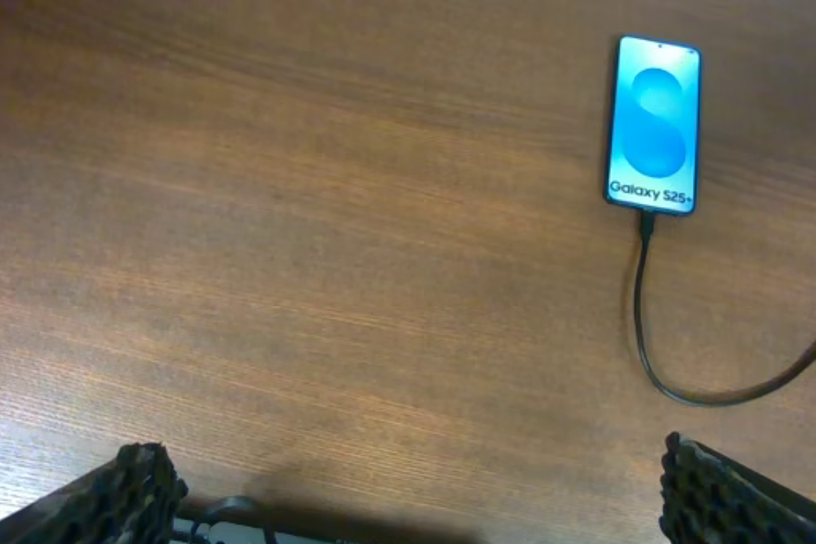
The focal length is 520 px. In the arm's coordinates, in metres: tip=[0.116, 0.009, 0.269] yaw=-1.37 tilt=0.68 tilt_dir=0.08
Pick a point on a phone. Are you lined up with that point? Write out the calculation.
Phone: pixel (655, 114)
Spot straight below the gripper: (383, 422)
Offset right in the picture ≈ 0.221 m
Offset up in the picture ≈ 0.252 m
Picture right, in the arm's axes = (cos(yaw), sin(yaw)) = (cos(-1.37), sin(-1.37)) = (0.199, -0.980)
Picture up, in the arm's axes = (-sin(yaw), cos(yaw)) = (0.980, 0.199)
Move = offset right × picture right + offset up × picture up = 0.221 × (0.199, -0.980) + 0.252 × (0.980, 0.199) = (0.291, -0.166) m
New position = tip + move = (0.116, 0.009) + (0.291, -0.166) = (0.407, -0.157) m
Length of the move = √(0.291² + (-0.166)²) = 0.335 m
Lined up (within 0.02 m)? 0.335 ≥ 0.02, so no
